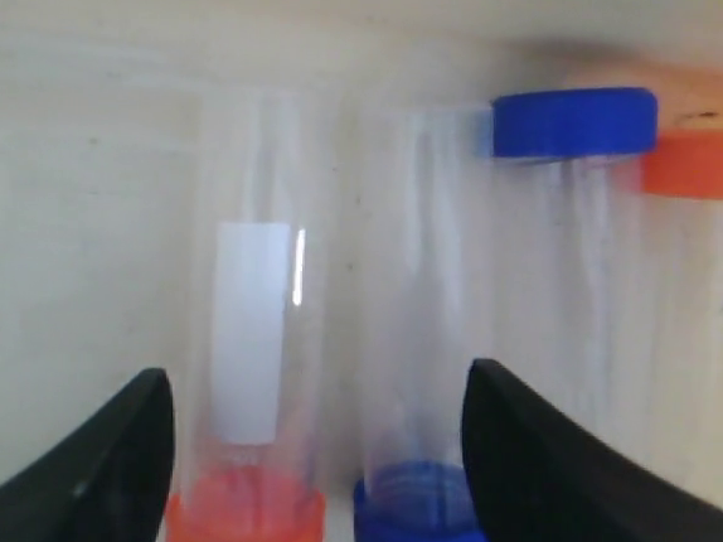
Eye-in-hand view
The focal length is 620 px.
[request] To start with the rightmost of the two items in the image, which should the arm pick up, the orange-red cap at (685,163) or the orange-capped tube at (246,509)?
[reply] the orange-red cap
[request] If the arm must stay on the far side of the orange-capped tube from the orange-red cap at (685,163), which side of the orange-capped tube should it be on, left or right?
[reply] left
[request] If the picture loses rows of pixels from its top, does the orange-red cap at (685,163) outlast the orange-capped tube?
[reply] no
